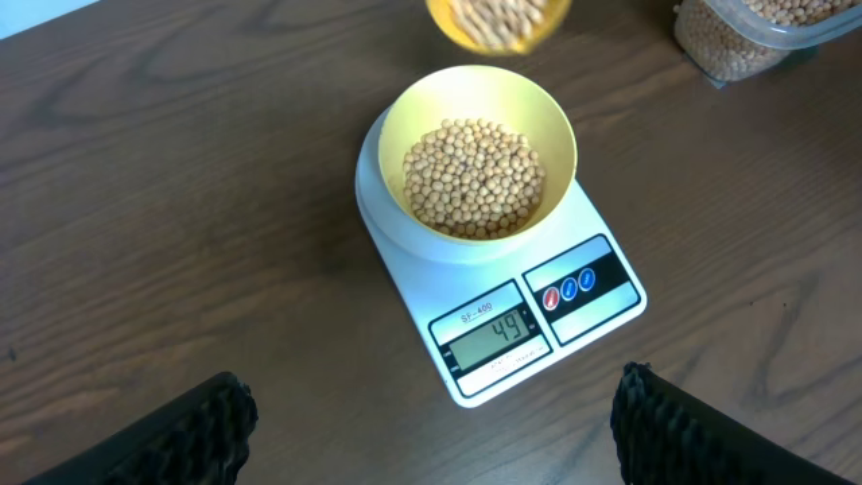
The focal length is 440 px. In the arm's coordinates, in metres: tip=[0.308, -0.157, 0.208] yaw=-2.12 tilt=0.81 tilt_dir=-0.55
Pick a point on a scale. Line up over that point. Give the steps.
Scale: pixel (509, 303)
Going straight down, the gripper lands at: (431, 402)
Error right in the image ≈ 0.053 m
Error up in the image ≈ 0.063 m
Image right, in the arm's axes = (cos(yaw), sin(yaw)) = (cos(-2.12), sin(-2.12)) = (-0.522, -0.853)
Image up, in the arm's axes = (-sin(yaw), cos(yaw)) = (0.853, -0.522)
Move = error right × image right + error up × image up = 0.053 × (-0.522, -0.853) + 0.063 × (0.853, -0.522) = (0.026, -0.078) m
New position = tip + move = (0.308, -0.157) + (0.026, -0.078) = (0.334, -0.235) m
Length of the move = √(0.026² + (-0.078)²) = 0.082 m
Lined up already (within 0.02 m)? 0.082 ≥ 0.02, so no
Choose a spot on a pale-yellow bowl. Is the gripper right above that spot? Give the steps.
Pale-yellow bowl: pixel (468, 92)
Going straight down, the gripper lands at: (431, 402)
Error right in the image ≈ 0.023 m
Error up in the image ≈ 0.195 m
Image right, in the arm's axes = (cos(yaw), sin(yaw)) = (cos(-2.12), sin(-2.12)) = (-0.522, -0.853)
Image up, in the arm's axes = (-sin(yaw), cos(yaw)) = (0.853, -0.522)
Move = error right × image right + error up × image up = 0.023 × (-0.522, -0.853) + 0.195 × (0.853, -0.522) = (0.154, -0.121) m
New position = tip + move = (0.308, -0.157) + (0.154, -0.121) = (0.462, -0.278) m
Length of the move = √(0.154² + (-0.121)²) = 0.196 m
Lined up (within 0.02 m)? 0.196 ≥ 0.02, so no
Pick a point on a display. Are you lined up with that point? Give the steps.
Display: pixel (504, 330)
Going straight down, the gripper lands at: (431, 402)
Error right in the image ≈ 0.049 m
Error up in the image ≈ 0.045 m
Image right, in the arm's axes = (cos(yaw), sin(yaw)) = (cos(-2.12), sin(-2.12)) = (-0.522, -0.853)
Image up, in the arm's axes = (-sin(yaw), cos(yaw)) = (0.853, -0.522)
Move = error right × image right + error up × image up = 0.049 × (-0.522, -0.853) + 0.045 × (0.853, -0.522) = (0.013, -0.065) m
New position = tip + move = (0.308, -0.157) + (0.013, -0.065) = (0.321, -0.222) m
Length of the move = √(0.013² + (-0.065)²) = 0.066 m
Lined up (within 0.02 m)? 0.066 ≥ 0.02, so no
